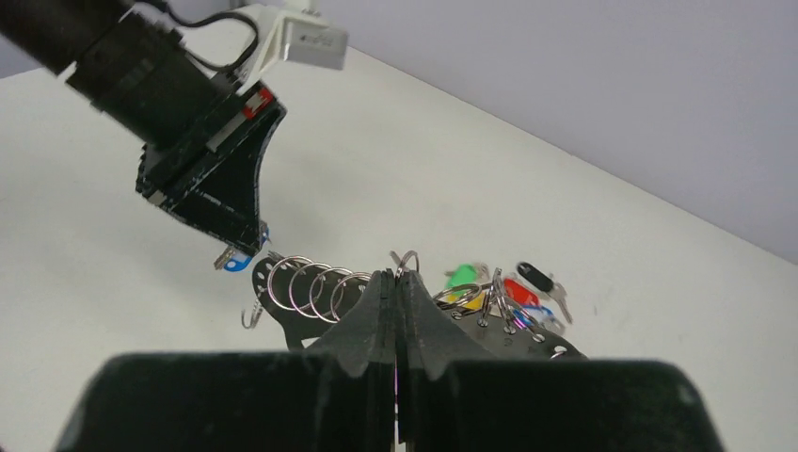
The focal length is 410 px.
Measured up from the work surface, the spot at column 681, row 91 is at six inches.
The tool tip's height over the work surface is ten inches.
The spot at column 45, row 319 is zero inches above the work surface.
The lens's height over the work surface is fourteen inches.
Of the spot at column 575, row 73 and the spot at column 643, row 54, the spot at column 575, row 73 is lower.
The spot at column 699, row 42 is eight inches above the work surface.
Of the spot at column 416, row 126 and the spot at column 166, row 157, the spot at column 166, row 157 is higher.
